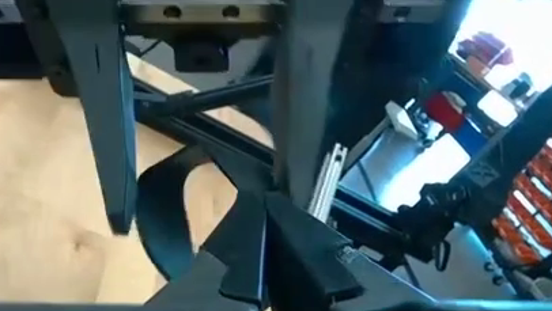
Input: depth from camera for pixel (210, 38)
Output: About 16.5 centimeters
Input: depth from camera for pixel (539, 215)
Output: About 333.6 centimeters
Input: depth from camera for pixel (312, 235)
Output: About 8.1 centimeters
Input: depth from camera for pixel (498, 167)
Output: About 68.1 centimeters
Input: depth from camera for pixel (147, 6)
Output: About 14.2 centimeters
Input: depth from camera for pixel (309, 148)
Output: About 11.6 centimeters
